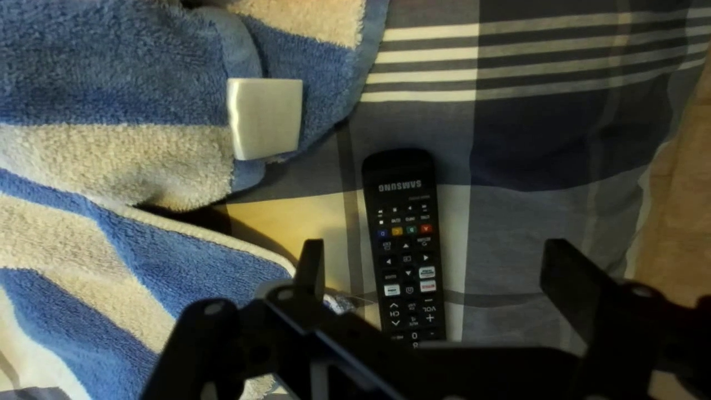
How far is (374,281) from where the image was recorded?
277 mm

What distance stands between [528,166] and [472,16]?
0.09 m

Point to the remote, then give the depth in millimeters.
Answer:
(404, 238), 249 millimeters

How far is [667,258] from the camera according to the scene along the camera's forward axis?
3.199 ft

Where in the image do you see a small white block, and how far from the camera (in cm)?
[265, 118], 18.6 cm

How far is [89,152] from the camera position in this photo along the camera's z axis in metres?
0.16

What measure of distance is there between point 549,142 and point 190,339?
206 millimetres

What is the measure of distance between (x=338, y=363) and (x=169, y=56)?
0.14 meters

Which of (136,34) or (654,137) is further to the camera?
(654,137)

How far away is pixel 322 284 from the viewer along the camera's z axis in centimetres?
14.4

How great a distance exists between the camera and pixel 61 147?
153mm

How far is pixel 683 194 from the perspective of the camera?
2.967ft

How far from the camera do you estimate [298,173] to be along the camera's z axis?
0.25 meters

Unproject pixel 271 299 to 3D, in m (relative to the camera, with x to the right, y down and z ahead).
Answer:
(-0.024, 0.027, 0.113)

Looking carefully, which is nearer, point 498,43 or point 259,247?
point 498,43

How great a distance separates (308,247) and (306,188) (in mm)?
110

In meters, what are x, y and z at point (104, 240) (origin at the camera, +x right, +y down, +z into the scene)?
(-0.154, 0.023, 0.248)

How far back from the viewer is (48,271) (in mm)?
243

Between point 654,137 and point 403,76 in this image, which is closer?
point 403,76
